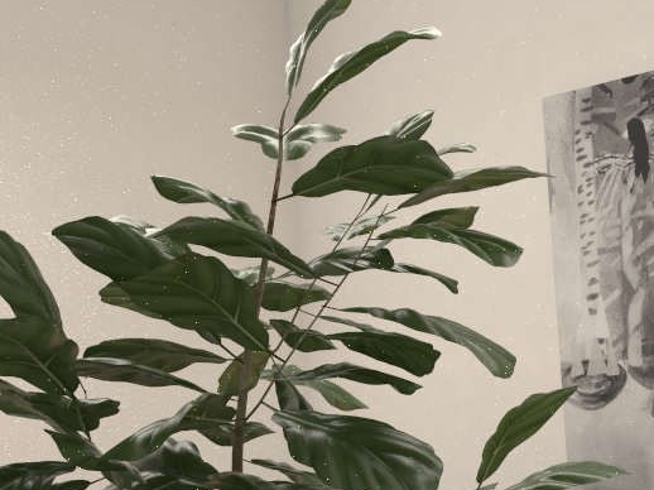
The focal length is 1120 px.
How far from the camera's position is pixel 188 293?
0.71 m

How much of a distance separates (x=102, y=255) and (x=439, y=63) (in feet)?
9.42

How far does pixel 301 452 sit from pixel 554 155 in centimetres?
259

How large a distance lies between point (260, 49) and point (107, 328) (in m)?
1.17

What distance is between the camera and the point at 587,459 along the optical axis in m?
3.01

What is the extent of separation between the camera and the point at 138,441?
646 millimetres

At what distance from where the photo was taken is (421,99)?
11.8 feet

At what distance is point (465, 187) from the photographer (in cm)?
71

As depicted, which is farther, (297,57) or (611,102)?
(611,102)

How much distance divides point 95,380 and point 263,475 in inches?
27.6

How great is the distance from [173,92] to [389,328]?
3.34 feet

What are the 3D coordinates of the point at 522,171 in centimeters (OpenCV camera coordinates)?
(12, -4, 67)

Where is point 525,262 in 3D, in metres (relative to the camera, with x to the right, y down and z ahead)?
(0.58, 0.05, 3.26)

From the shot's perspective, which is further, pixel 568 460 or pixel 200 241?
pixel 568 460

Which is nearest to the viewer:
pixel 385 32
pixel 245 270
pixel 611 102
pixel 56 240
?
pixel 245 270

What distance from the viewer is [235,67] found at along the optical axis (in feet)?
12.6

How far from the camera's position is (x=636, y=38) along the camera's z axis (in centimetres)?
304

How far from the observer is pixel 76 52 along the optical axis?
341cm

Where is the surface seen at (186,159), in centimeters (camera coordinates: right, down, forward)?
(-44, -27, 364)

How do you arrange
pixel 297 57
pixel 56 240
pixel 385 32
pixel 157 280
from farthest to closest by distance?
pixel 385 32, pixel 56 240, pixel 297 57, pixel 157 280

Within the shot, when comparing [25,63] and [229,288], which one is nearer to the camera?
[229,288]

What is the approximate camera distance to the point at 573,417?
3048mm

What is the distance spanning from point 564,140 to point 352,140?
881 millimetres
